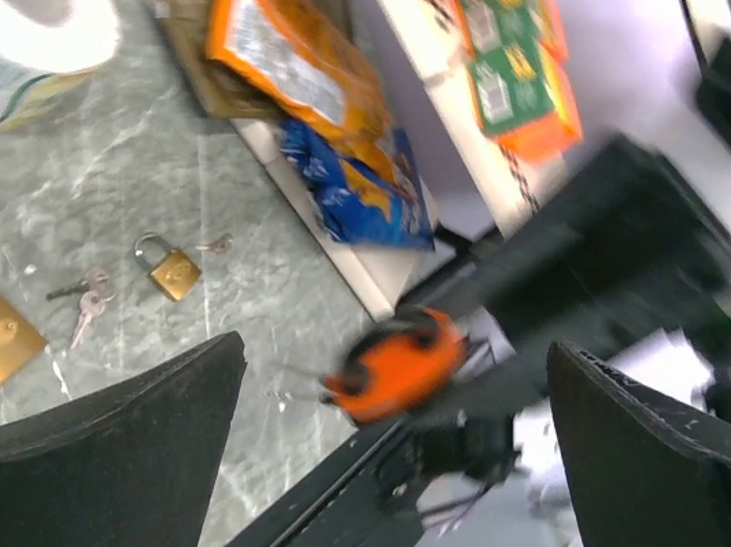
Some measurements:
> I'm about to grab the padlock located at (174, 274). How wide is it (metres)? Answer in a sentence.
The padlock located at (174, 274) measures 0.033 m across.
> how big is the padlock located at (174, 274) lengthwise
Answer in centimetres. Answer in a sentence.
The length of the padlock located at (174, 274) is about 5.8 cm.
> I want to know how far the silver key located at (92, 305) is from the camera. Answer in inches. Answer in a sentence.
From the viewpoint of this photo, the silver key located at (92, 305) is 15.4 in away.
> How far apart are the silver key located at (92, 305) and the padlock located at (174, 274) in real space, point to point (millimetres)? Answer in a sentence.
The silver key located at (92, 305) and the padlock located at (174, 274) are 69 mm apart.
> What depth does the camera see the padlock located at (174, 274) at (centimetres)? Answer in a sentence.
The padlock located at (174, 274) is at a depth of 44.5 cm.
